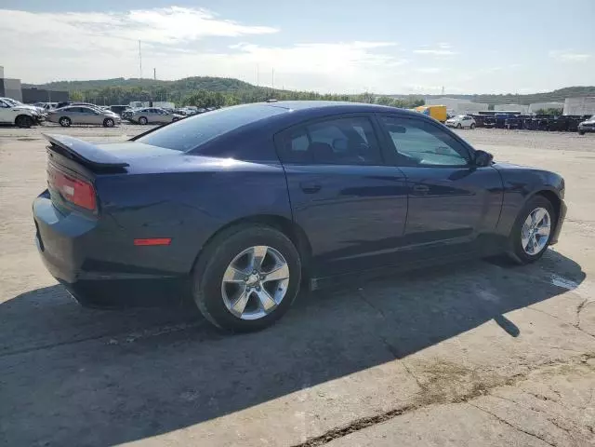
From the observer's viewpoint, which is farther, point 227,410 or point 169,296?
point 169,296

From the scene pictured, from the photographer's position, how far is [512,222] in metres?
4.54

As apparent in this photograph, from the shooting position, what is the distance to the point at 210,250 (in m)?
2.99

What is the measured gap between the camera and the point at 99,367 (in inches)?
109

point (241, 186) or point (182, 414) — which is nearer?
point (182, 414)

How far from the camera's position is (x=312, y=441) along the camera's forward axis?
7.30 ft

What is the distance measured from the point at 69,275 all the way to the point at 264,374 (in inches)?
50.5

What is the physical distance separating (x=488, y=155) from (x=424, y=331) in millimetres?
1853

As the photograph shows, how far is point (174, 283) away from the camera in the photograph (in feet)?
9.67

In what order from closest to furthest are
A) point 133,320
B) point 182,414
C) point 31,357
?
point 182,414 < point 31,357 < point 133,320

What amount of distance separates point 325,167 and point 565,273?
9.45 ft

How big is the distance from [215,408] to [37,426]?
816 mm

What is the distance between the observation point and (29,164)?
10.8m

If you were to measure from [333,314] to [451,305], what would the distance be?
973 millimetres

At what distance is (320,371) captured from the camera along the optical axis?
283 centimetres

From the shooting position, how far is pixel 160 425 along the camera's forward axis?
7.55 feet

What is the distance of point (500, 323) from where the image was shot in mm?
3541

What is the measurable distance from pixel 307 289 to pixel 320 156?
37.9 inches

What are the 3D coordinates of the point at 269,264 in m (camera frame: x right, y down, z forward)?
(-0.19, 0.27, 3.25)

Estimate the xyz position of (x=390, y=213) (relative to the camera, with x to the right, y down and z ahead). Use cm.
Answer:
(70, -7, 365)

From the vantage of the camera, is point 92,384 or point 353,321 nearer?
point 92,384

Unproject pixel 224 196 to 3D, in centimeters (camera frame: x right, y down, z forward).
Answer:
(-45, -16, 297)

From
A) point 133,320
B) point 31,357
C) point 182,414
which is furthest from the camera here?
point 133,320
